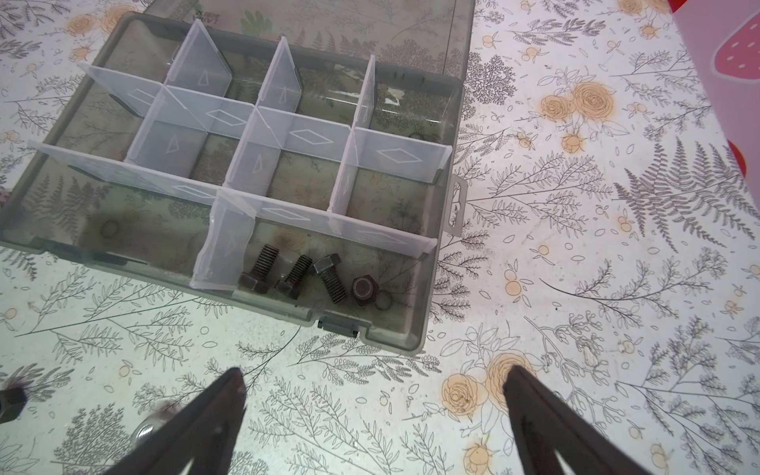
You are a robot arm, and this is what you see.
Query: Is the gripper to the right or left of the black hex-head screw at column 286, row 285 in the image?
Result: right
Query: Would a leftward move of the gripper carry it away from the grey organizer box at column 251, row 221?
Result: no
